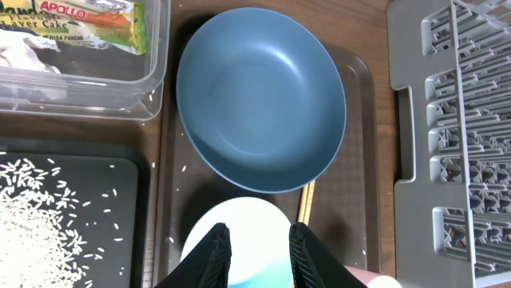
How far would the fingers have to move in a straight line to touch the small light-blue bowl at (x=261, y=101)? approx. 24.5 cm
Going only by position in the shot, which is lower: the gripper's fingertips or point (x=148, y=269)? point (x=148, y=269)
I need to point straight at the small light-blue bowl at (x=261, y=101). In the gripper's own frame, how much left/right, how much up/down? right 0.5 cm; down 2.2 cm
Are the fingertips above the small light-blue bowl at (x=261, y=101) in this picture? no
